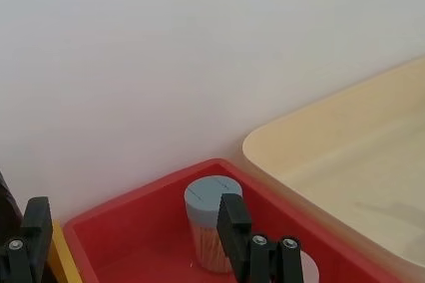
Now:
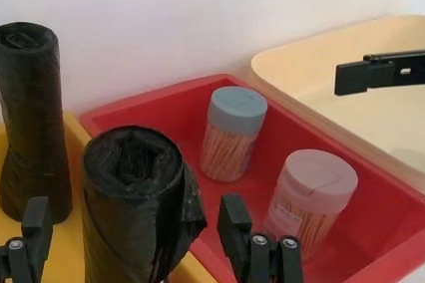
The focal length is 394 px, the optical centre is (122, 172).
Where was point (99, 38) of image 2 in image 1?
[66, 155]
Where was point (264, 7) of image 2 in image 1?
[248, 83]
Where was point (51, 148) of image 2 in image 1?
hidden
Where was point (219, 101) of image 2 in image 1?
[192, 195]
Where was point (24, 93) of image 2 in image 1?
out of view
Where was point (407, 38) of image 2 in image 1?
out of view
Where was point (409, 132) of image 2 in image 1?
out of view
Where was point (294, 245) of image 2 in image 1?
on the gripper
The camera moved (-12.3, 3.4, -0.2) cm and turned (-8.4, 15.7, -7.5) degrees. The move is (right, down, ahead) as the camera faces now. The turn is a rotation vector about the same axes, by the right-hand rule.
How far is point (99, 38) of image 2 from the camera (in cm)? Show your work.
Same point in image 1: (66, 155)
Lens distortion: small
Without the rotation = (66, 155) rotated by (8.4, -15.7, 7.5) degrees = (-47, 77)
Parallax in x = -47 - 99 = -146 px
Pixels from centre = -47 - 122 = -169 px
Depth = (focal length * move right - pixels from centre * move ahead) / parallax = (394 * (-12.3) - (-169) * (-0.2)) / (-146) = (-4846.2 - 33.8) / (-146) = -4880 / (-146) = 33.4 cm
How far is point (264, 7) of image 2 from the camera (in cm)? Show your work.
Same point in image 1: (248, 83)
Lens distortion: small
Without the rotation = (248, 83) rotated by (8.4, -15.7, 7.5) degrees = (153, 36)
Parallax in x = 153 - 264 = -111 px
Pixels from centre = 153 - 122 = 31 px
Depth = (focal length * move right - pixels from centre * move ahead) / parallax = (394 * (-12.3) - 31 * (-0.2)) / (-111) = (-4846.2 - (-6.2)) / (-111) = -4840 / (-111) = 43.6 cm
